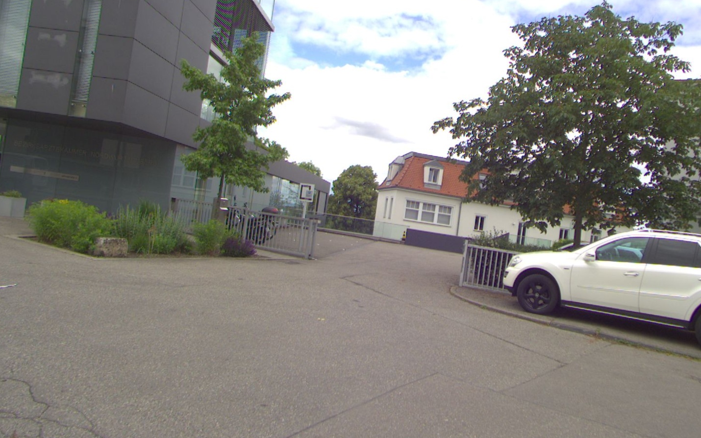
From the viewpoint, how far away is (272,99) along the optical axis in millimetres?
12519

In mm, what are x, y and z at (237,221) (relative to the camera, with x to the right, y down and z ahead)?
(-3435, 59, 15318)

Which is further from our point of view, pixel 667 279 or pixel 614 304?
pixel 614 304

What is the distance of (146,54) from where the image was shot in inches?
539

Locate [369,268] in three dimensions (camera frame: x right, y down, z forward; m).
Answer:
(0.56, 1.36, 13.79)

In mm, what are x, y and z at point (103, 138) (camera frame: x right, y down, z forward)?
(-8052, -2563, 16740)

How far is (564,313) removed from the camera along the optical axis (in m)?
9.20

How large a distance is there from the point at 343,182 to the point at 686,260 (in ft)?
209

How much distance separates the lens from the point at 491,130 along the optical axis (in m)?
12.9

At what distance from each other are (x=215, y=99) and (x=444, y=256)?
14.2 meters

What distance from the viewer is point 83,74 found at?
43.9ft

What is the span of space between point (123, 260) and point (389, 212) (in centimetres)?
3229

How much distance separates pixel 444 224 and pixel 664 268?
31.7m

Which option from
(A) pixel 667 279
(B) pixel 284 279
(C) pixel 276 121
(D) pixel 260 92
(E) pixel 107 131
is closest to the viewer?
(A) pixel 667 279

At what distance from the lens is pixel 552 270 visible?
28.1 ft

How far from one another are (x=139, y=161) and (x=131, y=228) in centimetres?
574

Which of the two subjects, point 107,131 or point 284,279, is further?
point 107,131

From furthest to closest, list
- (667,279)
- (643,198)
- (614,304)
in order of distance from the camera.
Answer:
(643,198)
(614,304)
(667,279)

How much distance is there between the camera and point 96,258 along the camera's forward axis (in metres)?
9.03

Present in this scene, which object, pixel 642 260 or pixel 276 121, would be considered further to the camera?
pixel 276 121

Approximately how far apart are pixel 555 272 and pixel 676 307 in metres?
1.96

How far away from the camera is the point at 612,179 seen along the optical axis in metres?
10.3

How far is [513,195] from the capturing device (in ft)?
39.3
